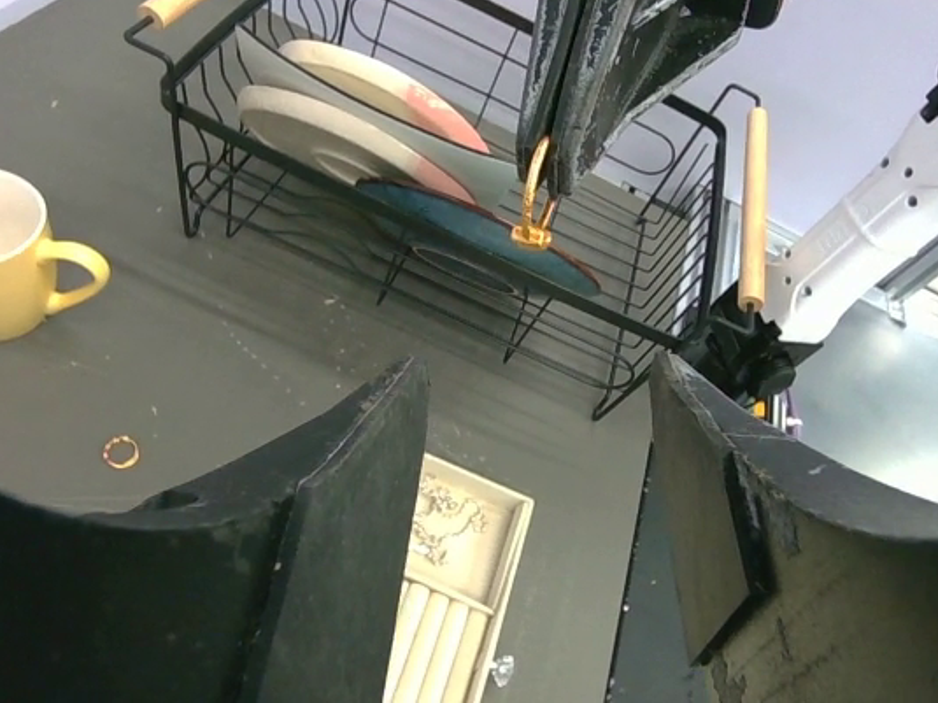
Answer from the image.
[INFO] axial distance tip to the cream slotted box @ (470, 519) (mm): 114
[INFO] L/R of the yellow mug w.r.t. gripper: left
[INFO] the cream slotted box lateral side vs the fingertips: left
